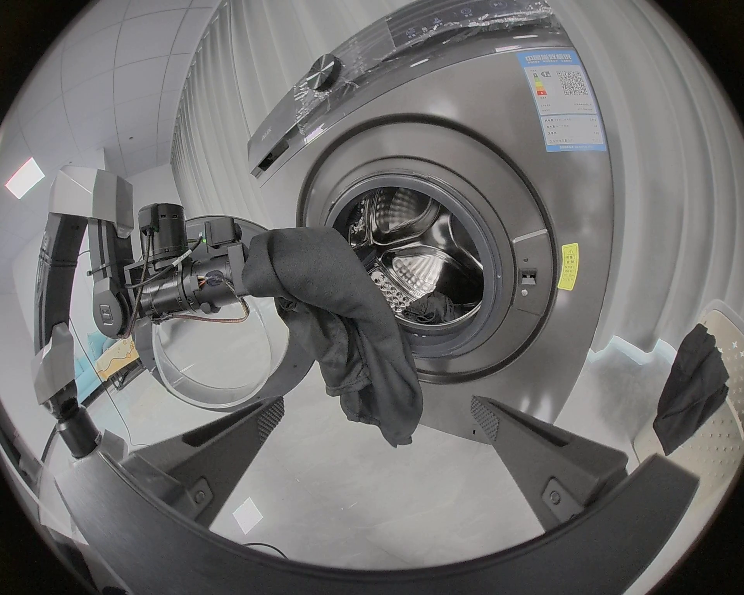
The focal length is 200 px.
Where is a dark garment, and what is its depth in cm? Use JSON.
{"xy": [435, 308], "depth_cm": 43.1}
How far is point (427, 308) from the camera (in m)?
0.434
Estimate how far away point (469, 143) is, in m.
0.170
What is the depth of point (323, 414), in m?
0.653
